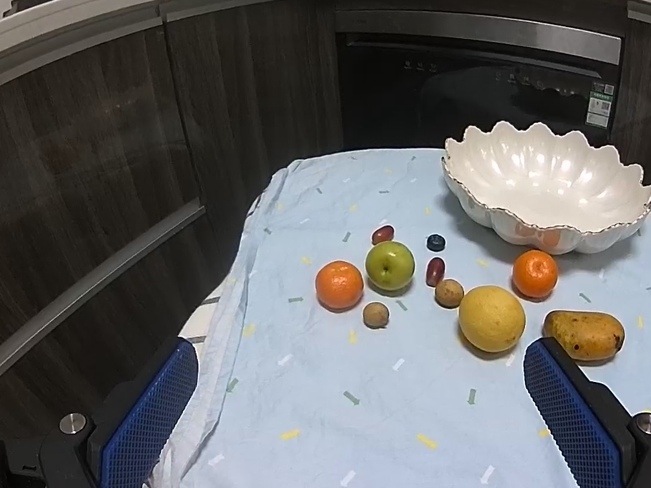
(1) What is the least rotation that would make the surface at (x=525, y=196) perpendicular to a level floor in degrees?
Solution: 89
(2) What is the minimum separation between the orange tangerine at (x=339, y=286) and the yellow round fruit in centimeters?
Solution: 9.1
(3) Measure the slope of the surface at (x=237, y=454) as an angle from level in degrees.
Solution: 0
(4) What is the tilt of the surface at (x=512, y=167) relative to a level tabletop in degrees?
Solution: 39
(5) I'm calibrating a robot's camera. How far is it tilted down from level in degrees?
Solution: 37
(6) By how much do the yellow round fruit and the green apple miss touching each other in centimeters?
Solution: 6.3
